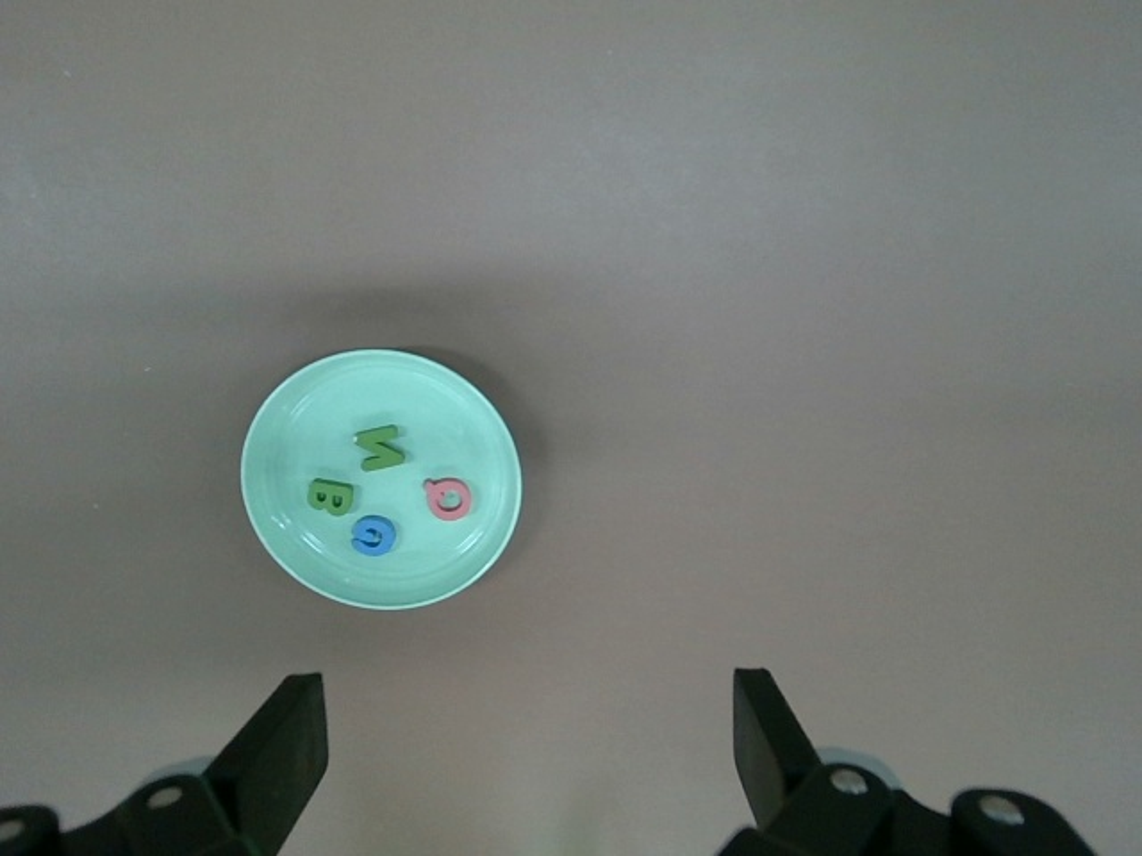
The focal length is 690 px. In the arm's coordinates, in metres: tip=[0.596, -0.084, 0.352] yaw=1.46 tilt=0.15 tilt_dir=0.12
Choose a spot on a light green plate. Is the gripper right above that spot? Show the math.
Light green plate: pixel (454, 436)
Spot straight below the gripper: (538, 386)
Error right in the picture ~ -0.062 m
Error up in the picture ~ -0.035 m
Picture right, in the arm's axes = (cos(yaw), sin(yaw)) = (cos(1.46), sin(1.46)) = (0.111, 0.994)
Picture up, in the arm's axes = (-sin(yaw), cos(yaw)) = (-0.994, 0.111)
Move = error right * picture right + error up * picture up = -0.062 * (0.111, 0.994) + (-0.035) * (-0.994, 0.111) = (0.028, -0.066) m
New position = tip + move = (0.596, -0.084) + (0.028, -0.066) = (0.624, -0.150) m
Distance to move = sqrt(0.028**2 + (-0.066)**2) = 0.072 m
Lined up (within 0.02 m)? 0.072 >= 0.02, so no
